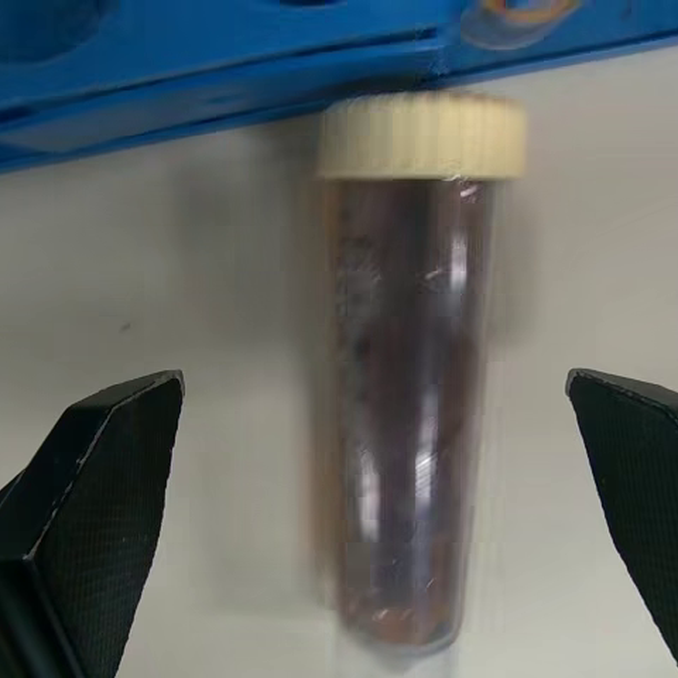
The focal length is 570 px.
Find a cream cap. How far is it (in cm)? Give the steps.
Location: (417, 134)
Opposite edges: (321, 135), (524, 135)
Apparent span = 524 − 321 = 203 px
Real span ≈ 3.5 cm
Depth = focal length × real span ÷ apparent span = 570 × 3.5 ÷ 203 = 9.8 cm
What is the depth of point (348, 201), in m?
0.10
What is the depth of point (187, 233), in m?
0.12
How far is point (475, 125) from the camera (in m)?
0.09
